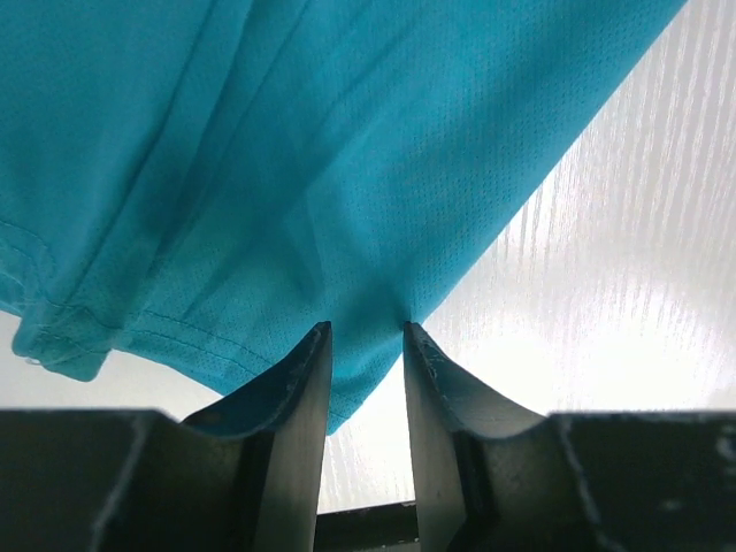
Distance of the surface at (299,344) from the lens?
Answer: approx. 12 centimetres
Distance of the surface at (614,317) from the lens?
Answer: approx. 17 centimetres
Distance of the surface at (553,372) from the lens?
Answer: approx. 18 centimetres
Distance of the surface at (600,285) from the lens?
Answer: approx. 16 centimetres
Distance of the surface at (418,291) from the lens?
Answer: approx. 16 centimetres
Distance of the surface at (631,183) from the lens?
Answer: approx. 14 centimetres
